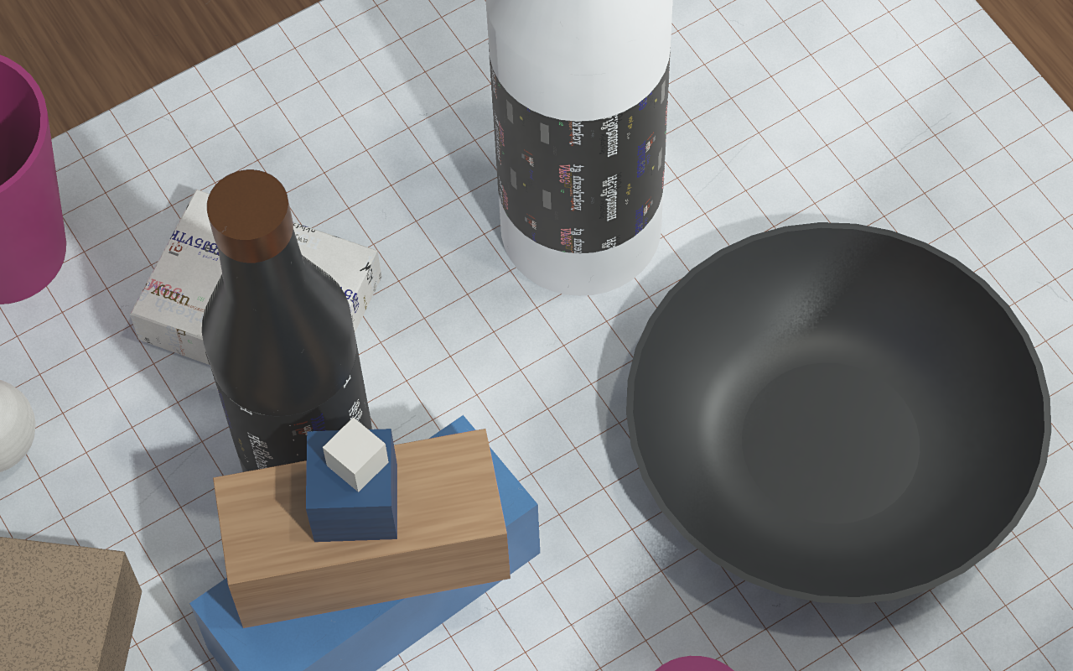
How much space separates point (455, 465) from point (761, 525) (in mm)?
162

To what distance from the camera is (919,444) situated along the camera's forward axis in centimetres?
109.4

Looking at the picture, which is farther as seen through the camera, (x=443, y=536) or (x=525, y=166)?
(x=525, y=166)

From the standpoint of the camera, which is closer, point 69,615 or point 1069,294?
point 69,615

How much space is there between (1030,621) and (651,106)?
10.92 inches

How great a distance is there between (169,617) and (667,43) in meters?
0.330

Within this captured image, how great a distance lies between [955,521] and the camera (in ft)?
3.493

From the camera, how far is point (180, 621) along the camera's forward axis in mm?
1066

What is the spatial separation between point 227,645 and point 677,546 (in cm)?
20.6

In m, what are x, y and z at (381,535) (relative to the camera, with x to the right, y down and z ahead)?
(-0.061, 0.079, 0.968)

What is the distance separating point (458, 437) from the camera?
99.2 cm

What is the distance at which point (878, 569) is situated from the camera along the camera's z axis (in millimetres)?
1054

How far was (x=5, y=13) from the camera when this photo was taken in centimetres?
216.0

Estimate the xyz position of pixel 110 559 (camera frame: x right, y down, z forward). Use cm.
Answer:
(-17.9, 9.4, 103.0)

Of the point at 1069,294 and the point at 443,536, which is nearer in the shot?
the point at 443,536

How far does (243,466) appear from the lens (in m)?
1.061

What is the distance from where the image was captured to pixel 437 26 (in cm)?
120.9
